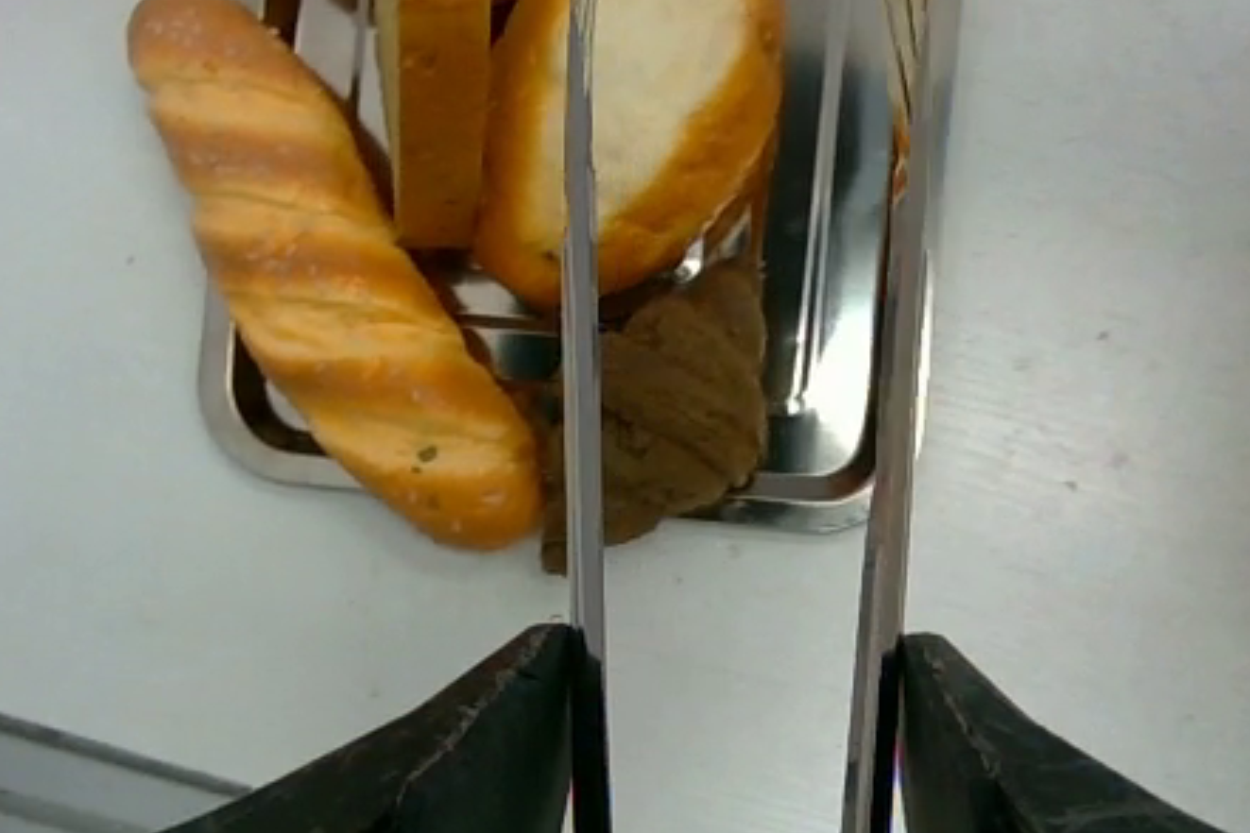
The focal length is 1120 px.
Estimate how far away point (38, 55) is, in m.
0.409
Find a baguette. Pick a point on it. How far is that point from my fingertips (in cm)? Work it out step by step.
Where the fingertips would meet: pixel (735, 657), depth ≈ 14.9 cm
Baguette: pixel (338, 321), depth ≈ 36.0 cm
Ahead = object depth − fingertip depth = 36.0 − 14.9 = 21.1 cm
Right of the fingertips ≈ -13.6 cm
Down from the fingertips ≈ -8.5 cm
Total distance = √(ahead² + right² + down²) = √(21.1² + (-13.6)² + (-8.5)²) = 26.5 cm
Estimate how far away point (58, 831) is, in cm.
41.4
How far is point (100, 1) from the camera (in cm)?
40.8
